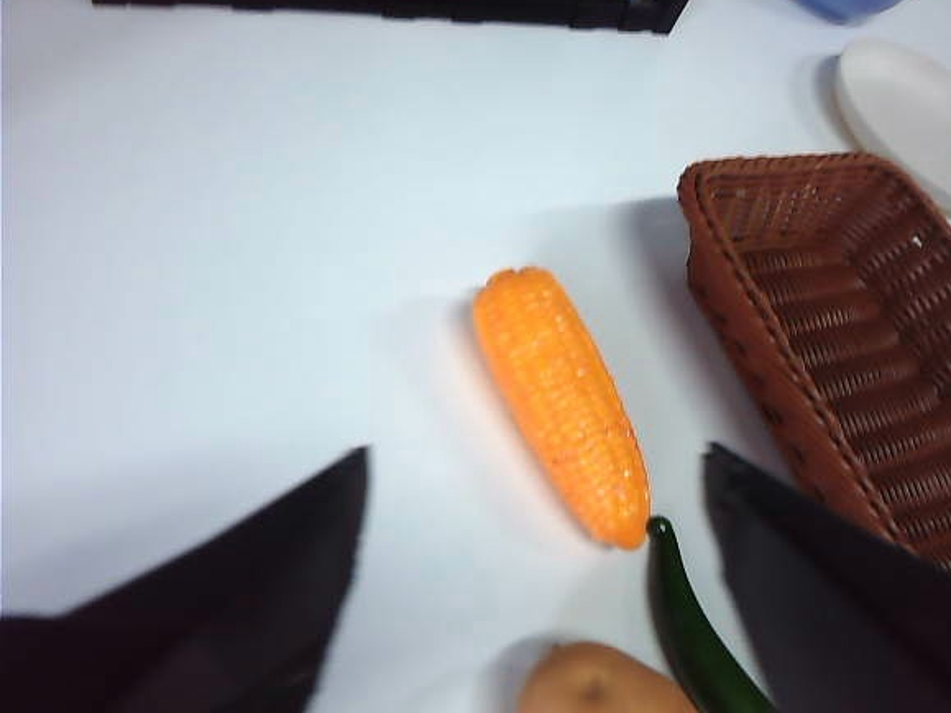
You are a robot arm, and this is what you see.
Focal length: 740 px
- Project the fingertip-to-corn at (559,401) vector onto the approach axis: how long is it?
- 0.17 metres
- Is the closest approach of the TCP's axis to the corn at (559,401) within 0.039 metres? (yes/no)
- no
